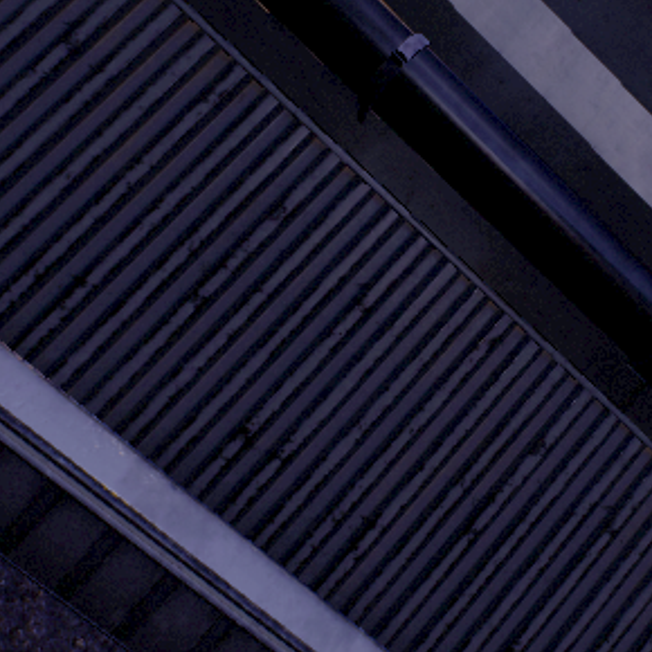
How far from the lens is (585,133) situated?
32.0 ft

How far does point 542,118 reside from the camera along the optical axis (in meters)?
9.76

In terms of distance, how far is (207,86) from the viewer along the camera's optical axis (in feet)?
16.6

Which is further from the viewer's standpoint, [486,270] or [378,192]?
[486,270]

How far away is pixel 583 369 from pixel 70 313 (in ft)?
23.6

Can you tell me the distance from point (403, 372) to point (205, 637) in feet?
7.03

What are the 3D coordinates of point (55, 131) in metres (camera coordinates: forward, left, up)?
(5.04, 1.67, 1.26)

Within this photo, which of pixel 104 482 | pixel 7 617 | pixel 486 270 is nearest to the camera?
pixel 104 482

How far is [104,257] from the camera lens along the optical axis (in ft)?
16.7

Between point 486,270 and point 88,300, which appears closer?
point 88,300

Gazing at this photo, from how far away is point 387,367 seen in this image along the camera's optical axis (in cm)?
516

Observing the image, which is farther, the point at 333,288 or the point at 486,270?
the point at 486,270

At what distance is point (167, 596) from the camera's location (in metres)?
5.07

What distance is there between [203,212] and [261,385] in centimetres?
123

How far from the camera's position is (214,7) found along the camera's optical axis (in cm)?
968

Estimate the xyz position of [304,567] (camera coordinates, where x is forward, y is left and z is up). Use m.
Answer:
(5.21, 0.10, -1.66)

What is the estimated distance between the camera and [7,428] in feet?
16.1

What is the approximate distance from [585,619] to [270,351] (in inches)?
121

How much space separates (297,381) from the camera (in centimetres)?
513

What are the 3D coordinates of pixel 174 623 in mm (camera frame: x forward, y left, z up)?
(5116, 921, -1929)

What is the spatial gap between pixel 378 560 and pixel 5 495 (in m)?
2.41

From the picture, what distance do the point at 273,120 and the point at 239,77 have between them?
1.14 feet

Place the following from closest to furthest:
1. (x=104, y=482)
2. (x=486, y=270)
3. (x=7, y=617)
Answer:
(x=104, y=482) → (x=7, y=617) → (x=486, y=270)
